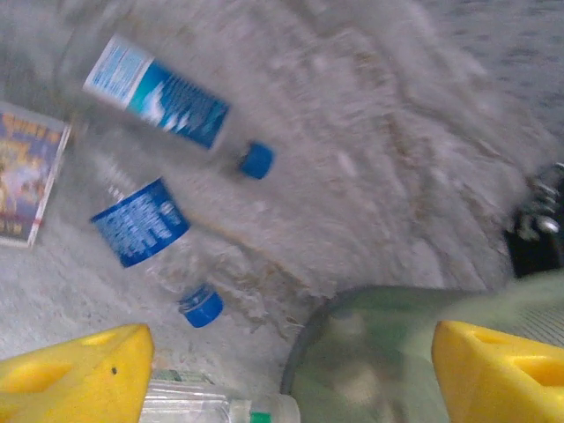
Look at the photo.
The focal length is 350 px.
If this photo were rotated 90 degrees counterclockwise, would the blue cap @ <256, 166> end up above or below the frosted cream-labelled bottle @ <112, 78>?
above
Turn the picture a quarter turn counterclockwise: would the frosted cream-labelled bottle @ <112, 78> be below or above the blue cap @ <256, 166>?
below
